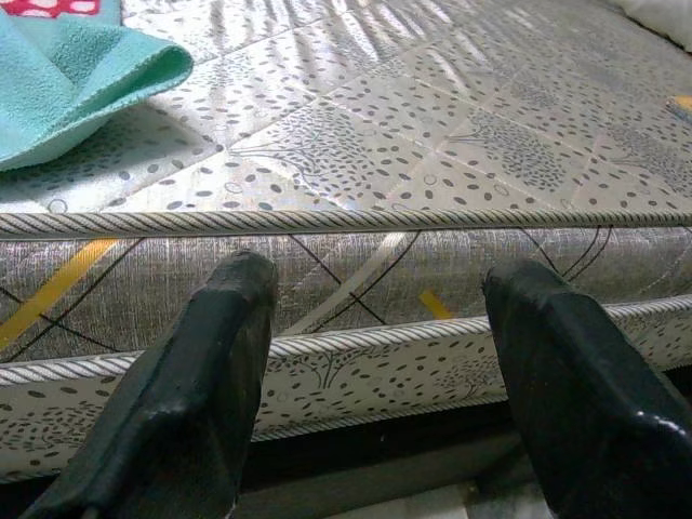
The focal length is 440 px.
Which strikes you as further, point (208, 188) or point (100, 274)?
point (208, 188)

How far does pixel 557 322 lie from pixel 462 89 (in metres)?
0.395

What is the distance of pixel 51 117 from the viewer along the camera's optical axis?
0.788 feet

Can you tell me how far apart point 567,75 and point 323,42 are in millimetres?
298

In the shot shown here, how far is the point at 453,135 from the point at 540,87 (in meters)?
0.192

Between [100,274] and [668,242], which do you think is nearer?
[100,274]

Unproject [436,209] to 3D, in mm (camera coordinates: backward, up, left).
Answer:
(-276, 28, -56)

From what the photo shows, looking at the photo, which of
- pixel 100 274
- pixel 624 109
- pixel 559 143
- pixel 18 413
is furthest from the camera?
pixel 624 109

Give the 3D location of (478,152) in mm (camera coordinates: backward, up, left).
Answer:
(-335, 78, -101)

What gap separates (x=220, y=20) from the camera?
42.6cm

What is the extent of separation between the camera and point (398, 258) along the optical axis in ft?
0.839

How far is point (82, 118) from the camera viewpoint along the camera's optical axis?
0.218 metres

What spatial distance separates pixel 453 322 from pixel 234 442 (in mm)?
237

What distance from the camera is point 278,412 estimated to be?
12.82 inches

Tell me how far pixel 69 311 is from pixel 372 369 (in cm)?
19.0

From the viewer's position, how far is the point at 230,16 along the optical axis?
438 millimetres

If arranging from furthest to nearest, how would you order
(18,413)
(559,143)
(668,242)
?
(559,143)
(668,242)
(18,413)

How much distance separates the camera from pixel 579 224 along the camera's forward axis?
0.981 feet

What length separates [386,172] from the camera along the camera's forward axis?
29.3 cm

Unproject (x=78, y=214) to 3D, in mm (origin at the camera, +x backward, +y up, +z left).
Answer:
(-208, 19, 131)

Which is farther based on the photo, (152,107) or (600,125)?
(600,125)

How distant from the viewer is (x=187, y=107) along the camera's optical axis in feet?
0.998

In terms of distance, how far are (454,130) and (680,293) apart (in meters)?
0.228
